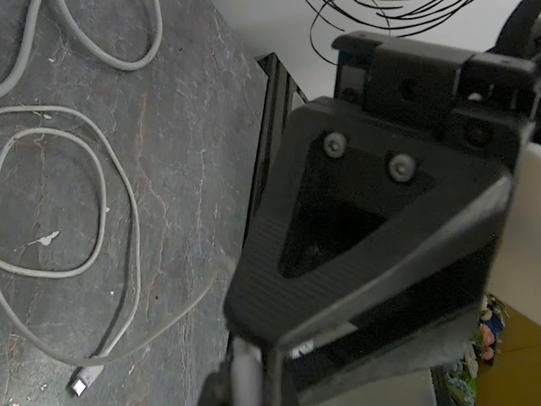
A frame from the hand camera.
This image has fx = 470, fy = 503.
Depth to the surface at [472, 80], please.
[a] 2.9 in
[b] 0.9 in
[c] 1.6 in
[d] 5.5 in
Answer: d
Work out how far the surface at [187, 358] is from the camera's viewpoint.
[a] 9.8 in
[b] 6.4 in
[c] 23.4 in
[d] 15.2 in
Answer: d
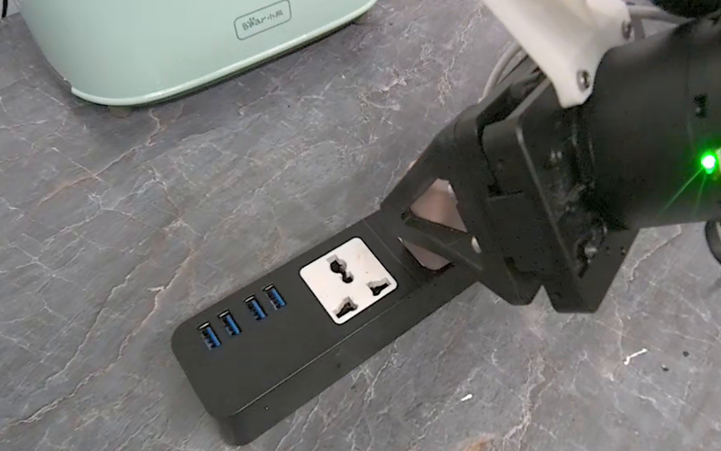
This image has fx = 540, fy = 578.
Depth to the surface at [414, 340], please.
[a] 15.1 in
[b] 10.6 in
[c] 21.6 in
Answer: b
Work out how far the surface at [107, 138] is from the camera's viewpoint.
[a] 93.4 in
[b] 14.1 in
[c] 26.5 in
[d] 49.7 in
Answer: b
